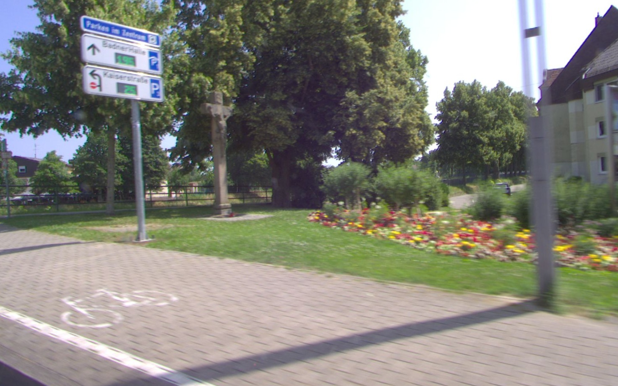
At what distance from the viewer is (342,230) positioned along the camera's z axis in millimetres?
9411

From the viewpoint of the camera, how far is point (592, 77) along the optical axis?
31.0 m

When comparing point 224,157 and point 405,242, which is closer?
point 405,242

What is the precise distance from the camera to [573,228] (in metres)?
7.26

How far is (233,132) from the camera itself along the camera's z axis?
60.4ft

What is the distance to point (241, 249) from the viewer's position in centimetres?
696

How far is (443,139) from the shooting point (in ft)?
172

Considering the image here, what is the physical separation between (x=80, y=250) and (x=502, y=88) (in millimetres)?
67038

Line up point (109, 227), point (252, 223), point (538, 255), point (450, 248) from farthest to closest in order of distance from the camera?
point (252, 223) > point (109, 227) > point (450, 248) > point (538, 255)

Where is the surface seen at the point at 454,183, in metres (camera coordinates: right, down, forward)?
(21.17, -1.39, 58.94)

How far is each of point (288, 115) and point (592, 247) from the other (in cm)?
1385

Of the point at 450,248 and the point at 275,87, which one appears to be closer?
the point at 450,248

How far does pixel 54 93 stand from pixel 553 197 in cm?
1353

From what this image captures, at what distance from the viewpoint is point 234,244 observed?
25.1 feet

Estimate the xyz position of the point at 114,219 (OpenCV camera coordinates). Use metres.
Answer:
(-5.50, 0.72, 12.20)

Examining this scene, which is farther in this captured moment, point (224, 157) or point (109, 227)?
point (224, 157)

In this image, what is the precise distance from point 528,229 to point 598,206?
1440 mm

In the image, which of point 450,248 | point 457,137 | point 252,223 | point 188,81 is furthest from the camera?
point 457,137

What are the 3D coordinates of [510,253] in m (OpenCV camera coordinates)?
(2.98, 0.86, 5.96)

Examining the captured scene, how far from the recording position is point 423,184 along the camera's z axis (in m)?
9.83

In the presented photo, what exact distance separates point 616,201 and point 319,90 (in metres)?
15.1

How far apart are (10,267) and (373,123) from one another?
44.4 feet

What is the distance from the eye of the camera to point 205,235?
343 inches
